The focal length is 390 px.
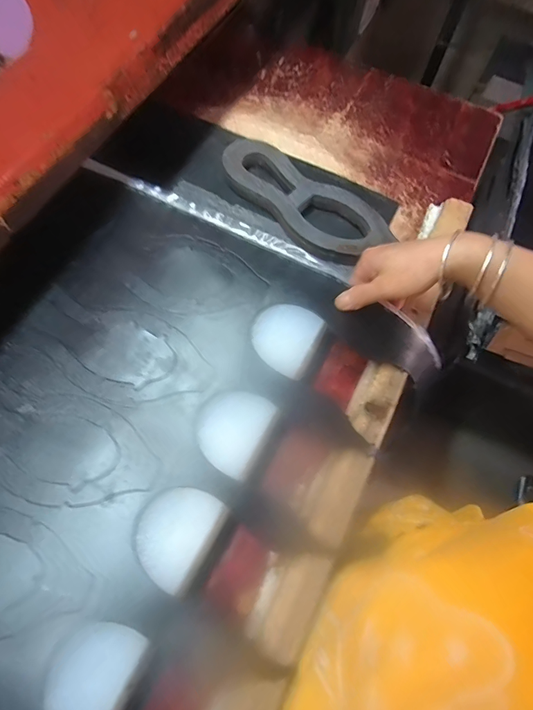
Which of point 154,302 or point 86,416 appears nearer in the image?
point 86,416

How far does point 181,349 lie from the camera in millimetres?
366

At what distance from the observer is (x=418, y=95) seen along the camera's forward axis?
60.9 cm

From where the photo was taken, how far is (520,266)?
31.5cm

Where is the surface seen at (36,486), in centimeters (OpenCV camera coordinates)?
(-18.7, 10.7, 31.6)

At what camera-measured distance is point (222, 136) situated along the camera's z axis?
21.45 inches

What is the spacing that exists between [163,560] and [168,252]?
0.945 feet

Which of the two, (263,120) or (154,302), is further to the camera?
(263,120)

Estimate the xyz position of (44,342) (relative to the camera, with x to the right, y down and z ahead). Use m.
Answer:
(-0.206, -0.012, 0.362)

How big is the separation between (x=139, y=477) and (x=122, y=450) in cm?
2.8

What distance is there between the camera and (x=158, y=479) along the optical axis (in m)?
0.322

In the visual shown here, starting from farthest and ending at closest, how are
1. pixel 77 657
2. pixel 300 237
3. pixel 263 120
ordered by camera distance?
pixel 263 120 > pixel 300 237 > pixel 77 657

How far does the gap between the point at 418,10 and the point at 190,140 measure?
1234 millimetres

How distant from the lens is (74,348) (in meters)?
0.361

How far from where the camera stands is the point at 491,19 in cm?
129.7

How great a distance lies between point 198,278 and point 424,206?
331 millimetres

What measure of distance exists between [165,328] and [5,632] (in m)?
0.261

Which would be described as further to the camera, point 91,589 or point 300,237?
point 300,237

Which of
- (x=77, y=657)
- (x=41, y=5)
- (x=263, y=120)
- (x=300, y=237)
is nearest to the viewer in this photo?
(x=77, y=657)

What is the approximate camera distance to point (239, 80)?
59.7 cm

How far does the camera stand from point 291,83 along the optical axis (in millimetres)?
602

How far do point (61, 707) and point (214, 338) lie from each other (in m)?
0.288

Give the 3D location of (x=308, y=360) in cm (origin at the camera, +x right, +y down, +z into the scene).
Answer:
(4.0, 0.5, 37.1)
